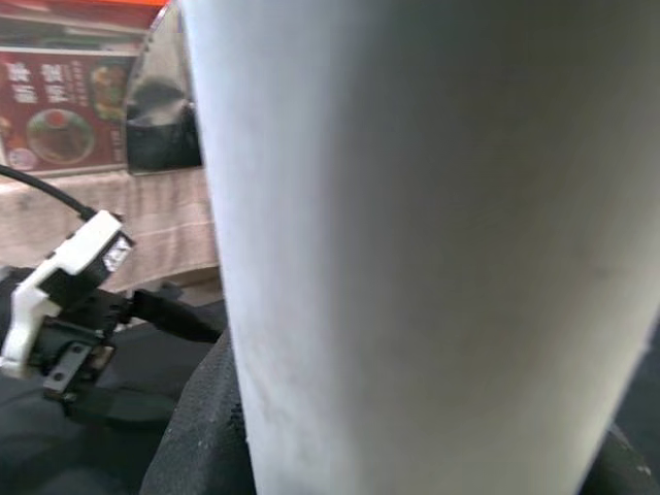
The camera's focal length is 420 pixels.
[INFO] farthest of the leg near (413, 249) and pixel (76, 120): pixel (76, 120)
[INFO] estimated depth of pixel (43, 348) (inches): 8.8
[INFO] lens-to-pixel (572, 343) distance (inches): 2.1
